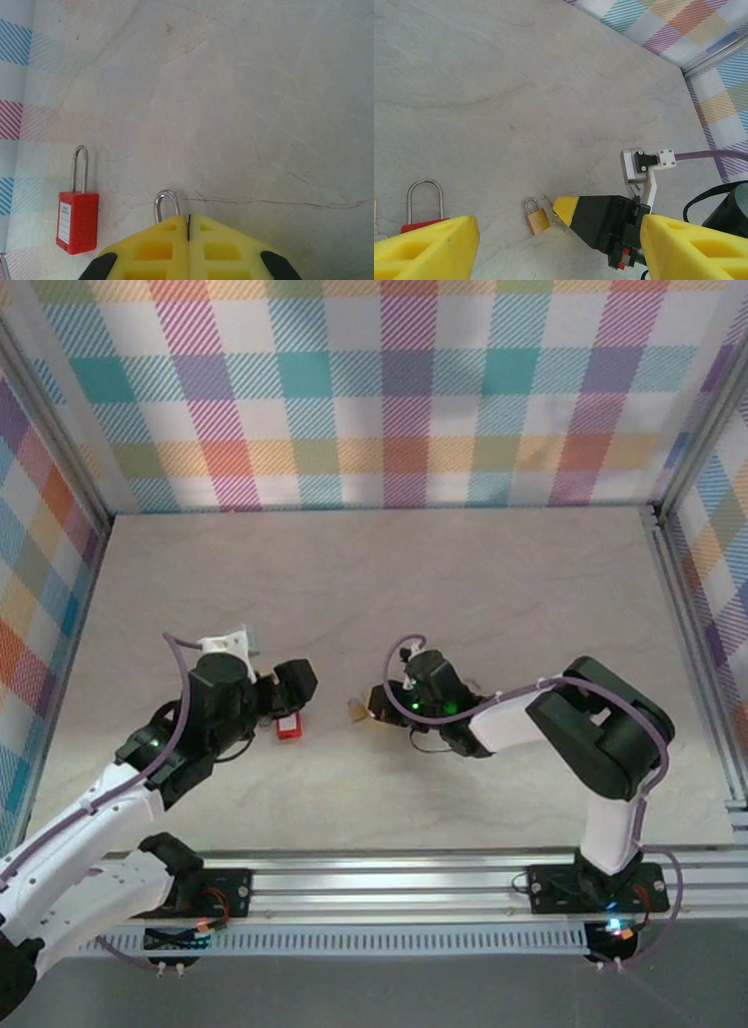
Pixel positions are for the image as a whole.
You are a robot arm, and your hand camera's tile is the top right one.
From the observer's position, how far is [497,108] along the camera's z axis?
0.314 m

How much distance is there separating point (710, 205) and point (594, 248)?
1.458 ft

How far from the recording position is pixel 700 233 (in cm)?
7.3

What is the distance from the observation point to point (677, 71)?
0.762m

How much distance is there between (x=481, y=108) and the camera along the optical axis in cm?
30.0

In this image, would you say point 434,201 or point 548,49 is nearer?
point 434,201

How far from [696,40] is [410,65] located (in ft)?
2.569

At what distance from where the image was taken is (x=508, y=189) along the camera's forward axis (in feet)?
0.913

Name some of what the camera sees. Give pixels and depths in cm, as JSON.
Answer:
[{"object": "small brass padlock", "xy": [538, 217], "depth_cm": 27.5}, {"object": "thin key", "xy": [549, 200], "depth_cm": 30.4}, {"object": "long steel shackle", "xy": [423, 200], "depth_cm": 22.5}]

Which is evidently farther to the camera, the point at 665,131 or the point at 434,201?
the point at 665,131

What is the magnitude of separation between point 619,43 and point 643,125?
237 millimetres

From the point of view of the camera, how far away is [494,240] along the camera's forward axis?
24.7cm

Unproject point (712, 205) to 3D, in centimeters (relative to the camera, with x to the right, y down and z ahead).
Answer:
(37.2, 15.6, 54.5)

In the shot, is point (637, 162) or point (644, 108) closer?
point (637, 162)

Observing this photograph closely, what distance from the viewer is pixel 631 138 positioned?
1.514ft

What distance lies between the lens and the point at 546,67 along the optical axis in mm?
401

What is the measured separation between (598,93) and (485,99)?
23.6 cm

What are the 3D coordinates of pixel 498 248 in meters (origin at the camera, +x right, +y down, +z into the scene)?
(-0.064, 0.116, 0.246)
